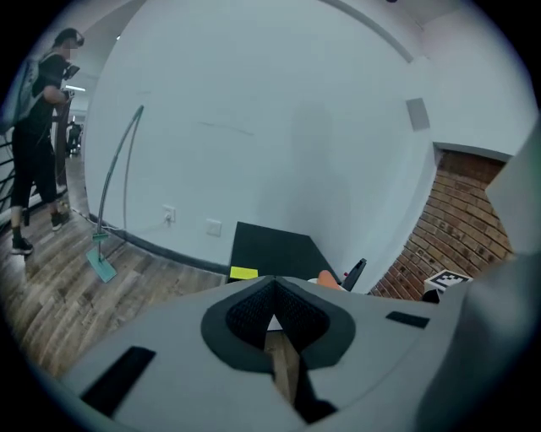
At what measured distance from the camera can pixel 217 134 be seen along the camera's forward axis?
48.4 centimetres

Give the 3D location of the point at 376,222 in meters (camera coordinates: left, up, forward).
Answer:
(-0.717, -0.048, 0.727)

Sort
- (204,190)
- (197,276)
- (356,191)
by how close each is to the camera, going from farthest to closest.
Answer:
(197,276) → (356,191) → (204,190)

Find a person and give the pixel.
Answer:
(38, 126)

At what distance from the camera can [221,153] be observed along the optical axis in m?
0.52

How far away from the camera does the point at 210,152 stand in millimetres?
510

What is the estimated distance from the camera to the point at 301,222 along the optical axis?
2.211ft

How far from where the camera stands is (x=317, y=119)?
48.3 centimetres

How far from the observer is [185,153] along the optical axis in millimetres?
497

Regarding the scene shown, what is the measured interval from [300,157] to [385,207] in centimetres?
68.1

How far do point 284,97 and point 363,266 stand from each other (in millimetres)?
911

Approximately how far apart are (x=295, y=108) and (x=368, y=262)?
3.433 feet

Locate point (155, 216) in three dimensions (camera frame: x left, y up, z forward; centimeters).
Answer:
(68.6, -0.6, 60.1)

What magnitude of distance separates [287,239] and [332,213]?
30.0cm

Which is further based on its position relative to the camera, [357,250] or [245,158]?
[357,250]

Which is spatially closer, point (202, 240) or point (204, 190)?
point (204, 190)

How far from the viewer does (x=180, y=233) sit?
0.66 m

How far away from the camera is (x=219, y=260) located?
74.8 centimetres
